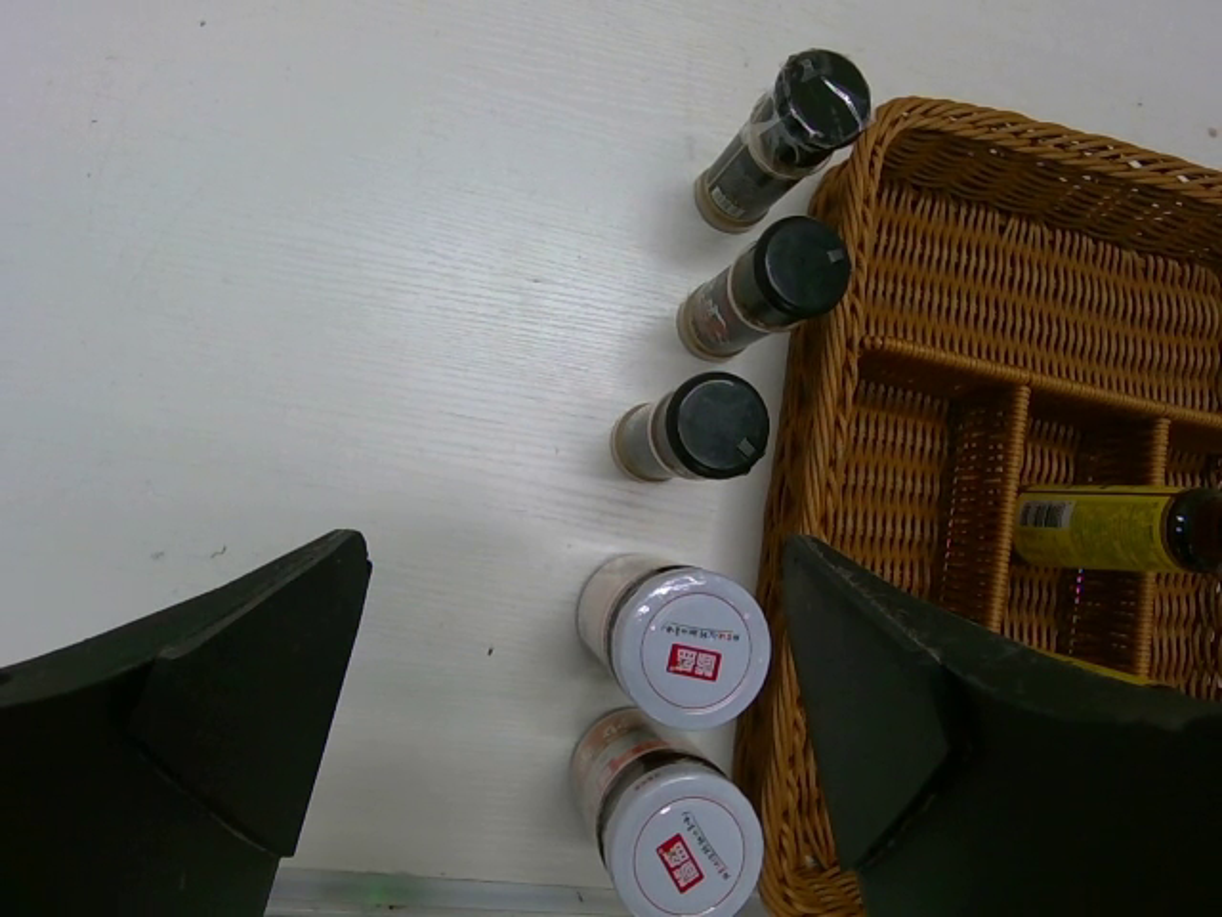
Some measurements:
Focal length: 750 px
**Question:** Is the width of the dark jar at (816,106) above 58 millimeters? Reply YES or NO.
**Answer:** NO

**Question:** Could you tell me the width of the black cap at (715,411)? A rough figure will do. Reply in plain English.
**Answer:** Side to side, the width of the black cap at (715,411) is about 39 millimeters.

